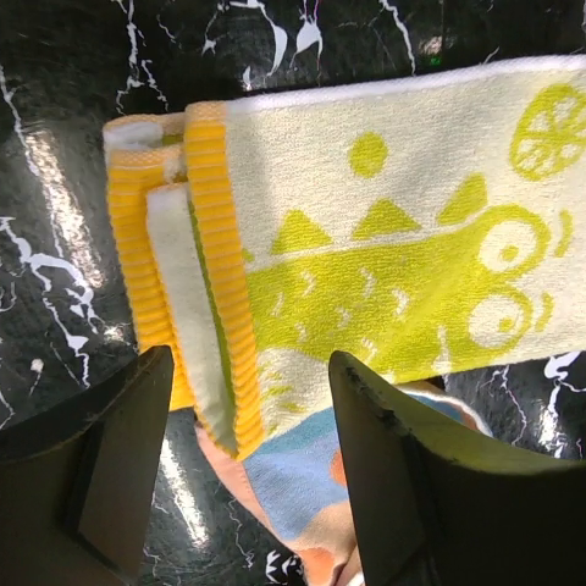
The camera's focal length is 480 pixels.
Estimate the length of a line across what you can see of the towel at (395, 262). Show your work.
Actual size: about 12.5 cm
Edges: (371, 83), (412, 379)
Apparent size = sqrt((412 - 371)^2 + (379 - 83)^2) = 299 px
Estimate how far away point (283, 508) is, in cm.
26.0
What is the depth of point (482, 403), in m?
0.26
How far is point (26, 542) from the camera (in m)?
0.06
